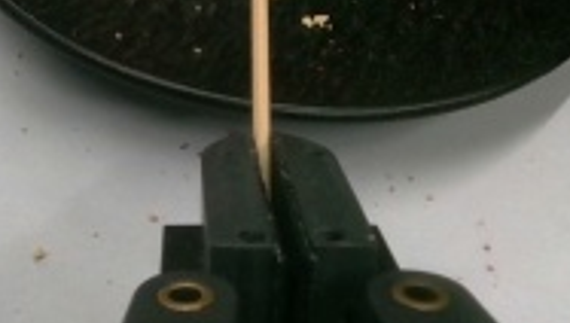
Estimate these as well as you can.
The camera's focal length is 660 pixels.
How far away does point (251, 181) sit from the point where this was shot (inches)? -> 3.6
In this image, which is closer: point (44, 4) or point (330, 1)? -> point (44, 4)
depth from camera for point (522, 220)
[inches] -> 6.7
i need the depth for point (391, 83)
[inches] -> 6.4
